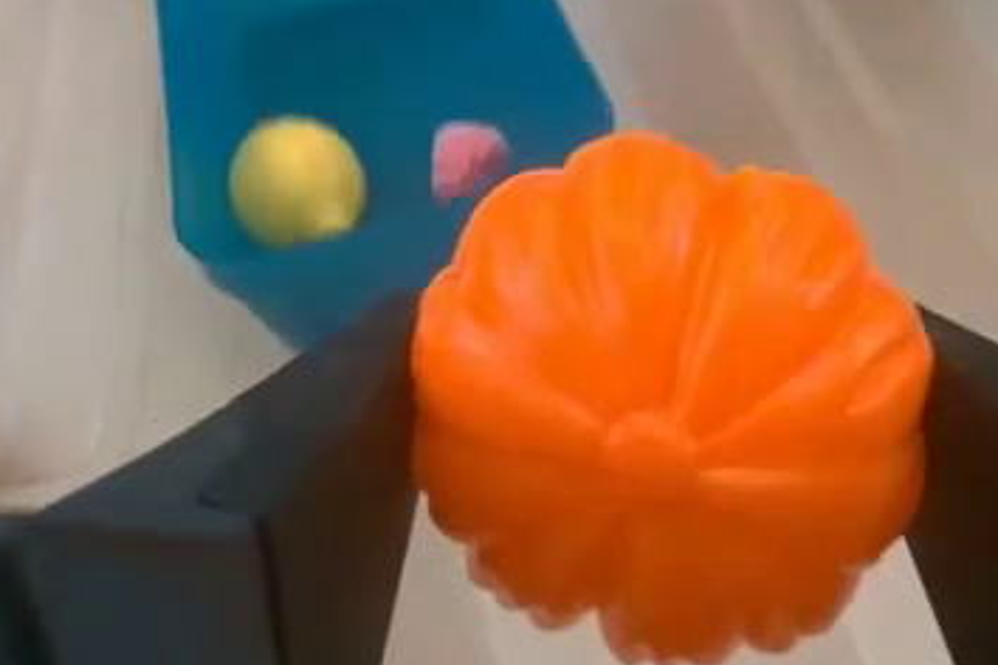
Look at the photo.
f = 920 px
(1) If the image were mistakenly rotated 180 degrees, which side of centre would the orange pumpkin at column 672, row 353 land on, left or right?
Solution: Left.
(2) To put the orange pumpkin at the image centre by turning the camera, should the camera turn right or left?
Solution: Right.
